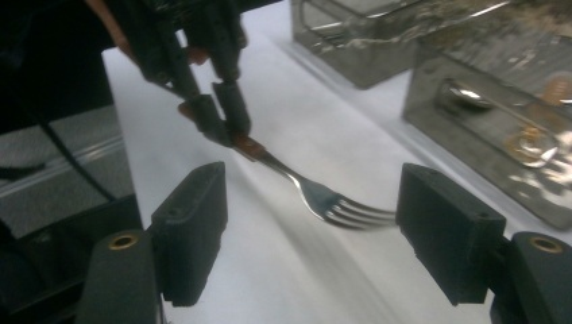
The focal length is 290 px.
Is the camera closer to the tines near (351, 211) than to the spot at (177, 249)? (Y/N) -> N
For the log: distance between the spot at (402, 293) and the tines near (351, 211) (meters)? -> 0.06 meters
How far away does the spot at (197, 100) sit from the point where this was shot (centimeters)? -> 19 centimeters
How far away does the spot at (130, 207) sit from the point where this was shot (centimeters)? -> 35 centimeters
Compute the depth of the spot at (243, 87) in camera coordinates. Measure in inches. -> 13 inches
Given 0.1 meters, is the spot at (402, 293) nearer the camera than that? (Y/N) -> N
